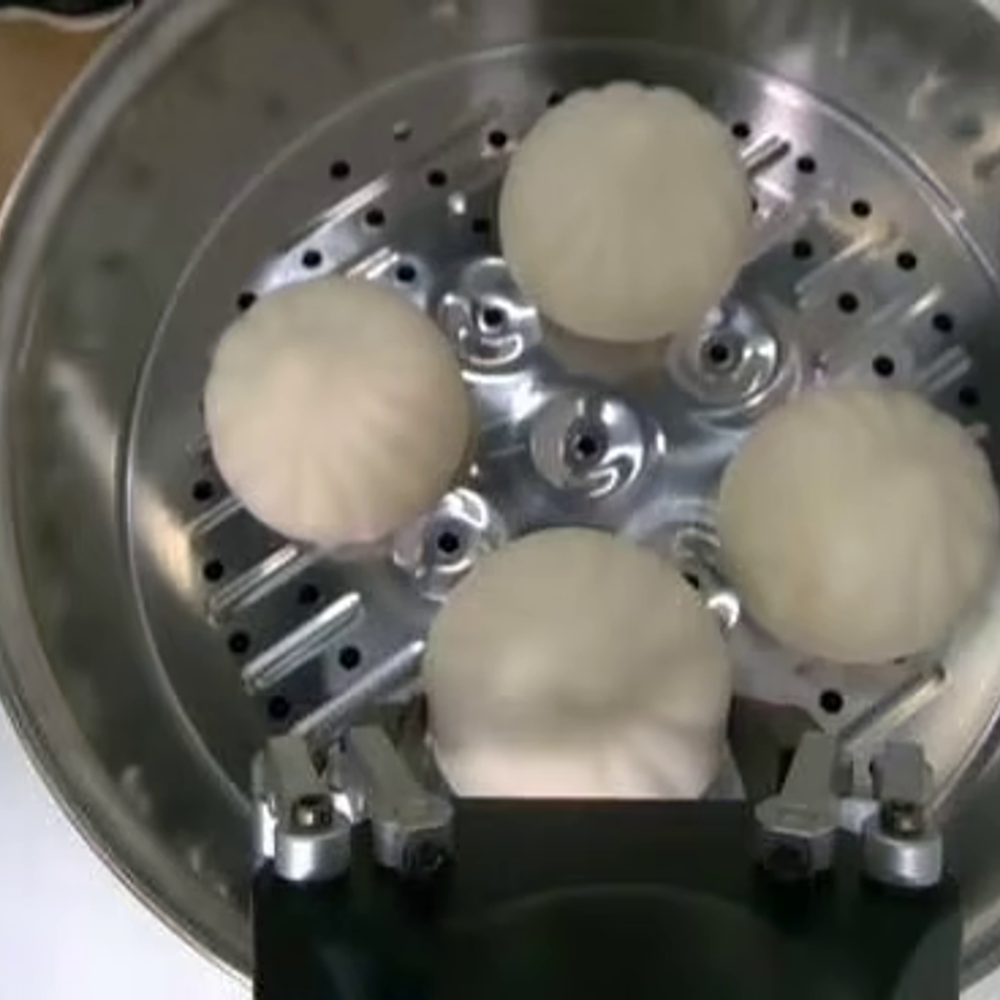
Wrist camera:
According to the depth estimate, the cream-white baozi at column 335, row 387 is 227 millimetres from the camera.
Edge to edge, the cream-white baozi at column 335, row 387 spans 72 millimetres.
